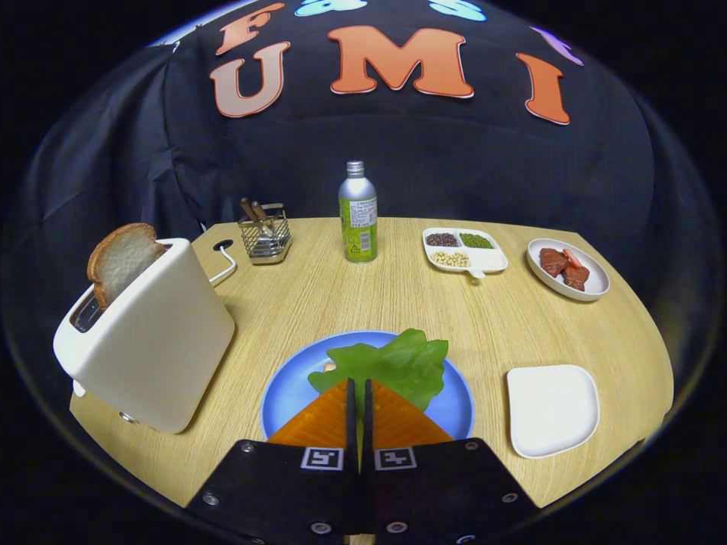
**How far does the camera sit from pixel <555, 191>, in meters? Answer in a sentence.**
The photo places pixel <555, 191> at a depth of 0.538 m.

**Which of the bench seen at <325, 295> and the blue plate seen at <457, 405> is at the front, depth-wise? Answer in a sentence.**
Of the bench seen at <325, 295> and the blue plate seen at <457, 405>, the lower depth value goes to the blue plate.

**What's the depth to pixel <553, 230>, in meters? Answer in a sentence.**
Pixel <553, 230> lies at roughly 0.570 m from the camera.

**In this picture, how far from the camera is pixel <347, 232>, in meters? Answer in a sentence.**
From where the picture was taken, pixel <347, 232> is about 0.422 m away.

